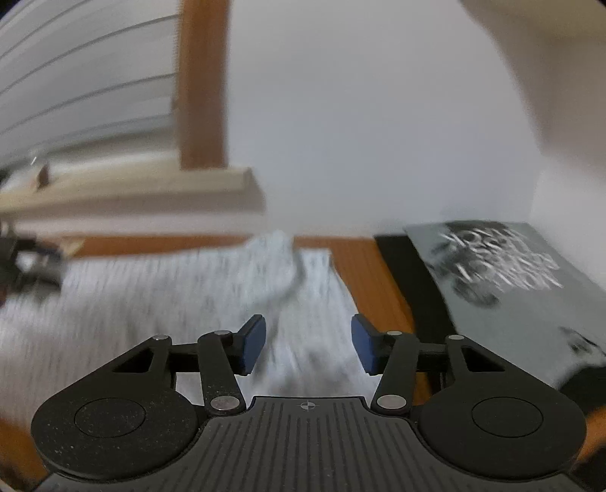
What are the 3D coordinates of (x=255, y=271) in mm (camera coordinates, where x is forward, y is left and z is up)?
(336, 64, -20)

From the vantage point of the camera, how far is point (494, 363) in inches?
2.61

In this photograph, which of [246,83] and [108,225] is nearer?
[246,83]

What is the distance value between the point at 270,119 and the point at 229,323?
0.279 meters

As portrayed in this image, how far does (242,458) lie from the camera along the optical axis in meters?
0.040

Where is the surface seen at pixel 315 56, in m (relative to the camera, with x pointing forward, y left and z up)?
(0.319, -0.010, 0.277)

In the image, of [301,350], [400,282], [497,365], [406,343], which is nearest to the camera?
[497,365]

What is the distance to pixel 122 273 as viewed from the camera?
0.311 m

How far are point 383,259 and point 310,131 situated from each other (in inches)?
8.35

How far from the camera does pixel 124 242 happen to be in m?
0.414

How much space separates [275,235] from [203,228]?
134mm

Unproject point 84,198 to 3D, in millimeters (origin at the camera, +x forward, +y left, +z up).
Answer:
(353, 376, 95)

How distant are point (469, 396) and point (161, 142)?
0.563m

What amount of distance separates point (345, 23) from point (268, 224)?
1.105 ft

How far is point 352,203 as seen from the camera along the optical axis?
42.8 cm

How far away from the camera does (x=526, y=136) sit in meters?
0.370

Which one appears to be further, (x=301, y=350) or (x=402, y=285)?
(x=402, y=285)

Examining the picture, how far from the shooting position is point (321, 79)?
1.104 feet

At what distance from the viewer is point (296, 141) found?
0.379 metres

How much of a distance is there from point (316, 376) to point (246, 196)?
0.977 feet

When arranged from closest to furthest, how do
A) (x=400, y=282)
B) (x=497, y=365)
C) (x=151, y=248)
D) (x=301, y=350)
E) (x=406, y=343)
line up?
(x=497, y=365), (x=406, y=343), (x=301, y=350), (x=400, y=282), (x=151, y=248)

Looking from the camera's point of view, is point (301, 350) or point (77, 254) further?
point (77, 254)

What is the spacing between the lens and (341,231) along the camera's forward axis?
0.449m
